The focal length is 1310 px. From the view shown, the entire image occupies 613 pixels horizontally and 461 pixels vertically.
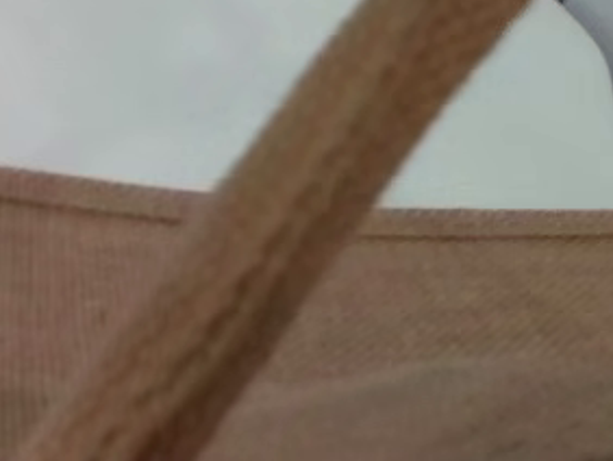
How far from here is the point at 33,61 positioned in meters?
0.426

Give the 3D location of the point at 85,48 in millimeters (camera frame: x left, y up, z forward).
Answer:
(73, 60, 436)

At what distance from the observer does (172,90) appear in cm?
43.2

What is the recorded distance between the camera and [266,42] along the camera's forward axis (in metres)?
0.460

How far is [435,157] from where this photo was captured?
448 mm

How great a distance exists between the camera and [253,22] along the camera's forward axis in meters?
0.466

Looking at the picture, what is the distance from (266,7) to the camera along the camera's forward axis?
473mm

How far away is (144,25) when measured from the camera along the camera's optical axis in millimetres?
451

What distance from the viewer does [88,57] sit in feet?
1.420

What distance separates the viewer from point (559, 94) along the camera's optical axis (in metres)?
0.488
